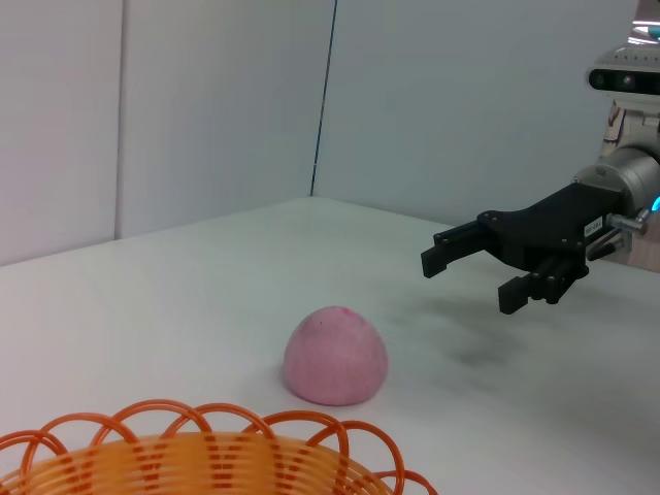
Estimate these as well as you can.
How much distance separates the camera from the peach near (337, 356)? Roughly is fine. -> Estimated at 35cm.
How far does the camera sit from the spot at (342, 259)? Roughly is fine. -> The camera is 63cm from the spot at (342, 259).
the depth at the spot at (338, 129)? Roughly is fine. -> It's about 86cm away.
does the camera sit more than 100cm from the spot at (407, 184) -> no
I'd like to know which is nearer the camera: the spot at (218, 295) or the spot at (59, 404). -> The spot at (59, 404).
